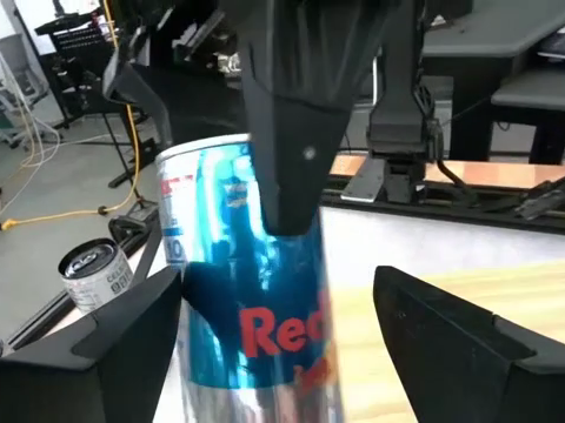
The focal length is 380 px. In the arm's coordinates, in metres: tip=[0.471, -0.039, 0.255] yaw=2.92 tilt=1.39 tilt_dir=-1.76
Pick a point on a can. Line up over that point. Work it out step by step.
Can: pixel (248, 282)
Spot straight below the gripper: (275, 281)
Error right in the picture ≈ -0.008 m
Error up in the picture ≈ -0.003 m
Picture right, in the arm's axes = (cos(yaw), sin(yaw)) = (cos(2.92), sin(2.92)) = (-0.976, 0.220)
Picture up, in the arm's axes = (-sin(yaw), cos(yaw)) = (-0.220, -0.976)
Move = error right * picture right + error up * picture up = -0.008 * (-0.976, 0.220) + (-0.003) * (-0.220, -0.976) = (0.008, 0.001) m
New position = tip + move = (0.471, -0.039) + (0.008, 0.001) = (0.479, -0.038) m
Distance to move = sqrt(0.008^2 + 0.001^2) = 0.008 m
Lined up already (within 0.02 m)? 0.008 < 0.02, so yes
